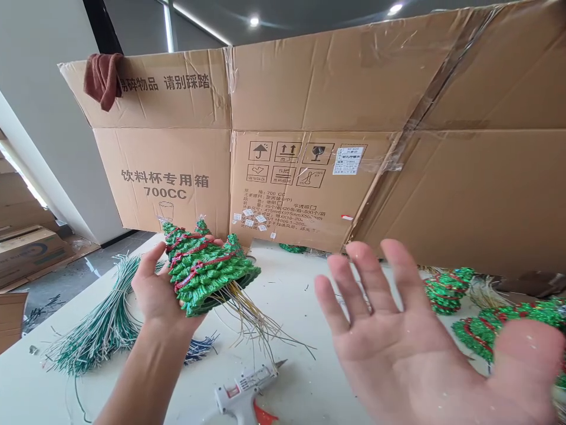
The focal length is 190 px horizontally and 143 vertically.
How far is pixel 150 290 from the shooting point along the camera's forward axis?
176 millimetres

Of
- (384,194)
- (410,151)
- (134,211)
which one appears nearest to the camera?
(410,151)

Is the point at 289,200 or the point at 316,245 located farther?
the point at 316,245

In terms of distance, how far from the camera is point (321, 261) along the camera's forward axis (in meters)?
0.71

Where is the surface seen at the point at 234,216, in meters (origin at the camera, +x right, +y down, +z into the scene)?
(-0.169, 0.020, 0.628)

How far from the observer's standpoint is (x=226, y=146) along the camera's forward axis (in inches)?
19.86

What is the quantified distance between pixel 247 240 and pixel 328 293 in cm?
53.2

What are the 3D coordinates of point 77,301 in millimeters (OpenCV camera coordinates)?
(-511, 301, 355)

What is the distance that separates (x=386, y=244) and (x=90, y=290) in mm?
673

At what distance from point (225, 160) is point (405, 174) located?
0.45 m

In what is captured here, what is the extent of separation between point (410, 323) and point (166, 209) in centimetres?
69.0

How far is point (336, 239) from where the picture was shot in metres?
0.63

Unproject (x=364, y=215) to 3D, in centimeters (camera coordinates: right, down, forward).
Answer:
(21.1, 1.2, 59.1)

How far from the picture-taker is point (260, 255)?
0.66 metres

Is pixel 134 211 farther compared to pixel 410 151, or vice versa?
pixel 134 211

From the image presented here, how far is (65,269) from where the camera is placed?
1.12 meters

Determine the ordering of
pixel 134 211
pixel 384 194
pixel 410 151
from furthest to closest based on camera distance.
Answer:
pixel 134 211 → pixel 384 194 → pixel 410 151

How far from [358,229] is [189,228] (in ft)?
1.86

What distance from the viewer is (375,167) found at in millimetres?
504

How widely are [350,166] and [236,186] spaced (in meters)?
0.31

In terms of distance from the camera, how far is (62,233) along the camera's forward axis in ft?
4.24

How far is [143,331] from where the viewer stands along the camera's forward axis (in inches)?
6.85
